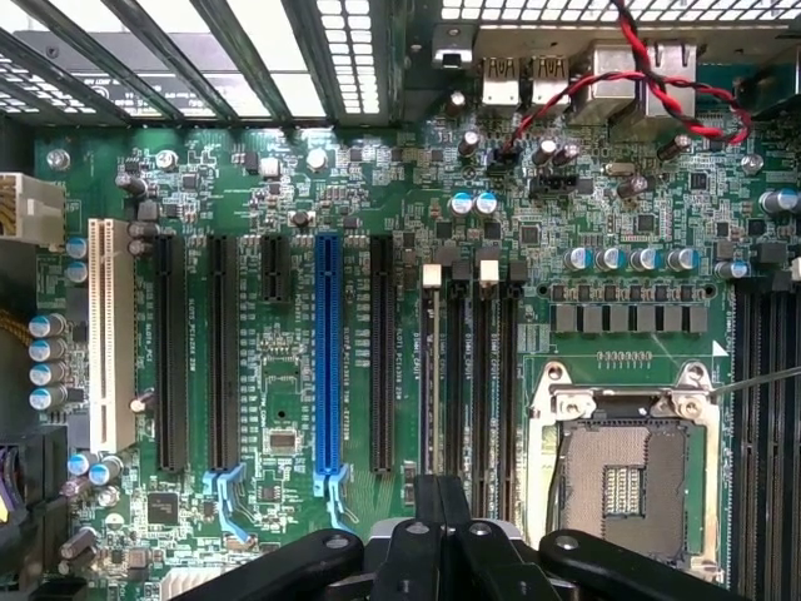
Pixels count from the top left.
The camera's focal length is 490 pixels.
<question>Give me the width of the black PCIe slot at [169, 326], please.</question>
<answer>About 11 mm.</answer>
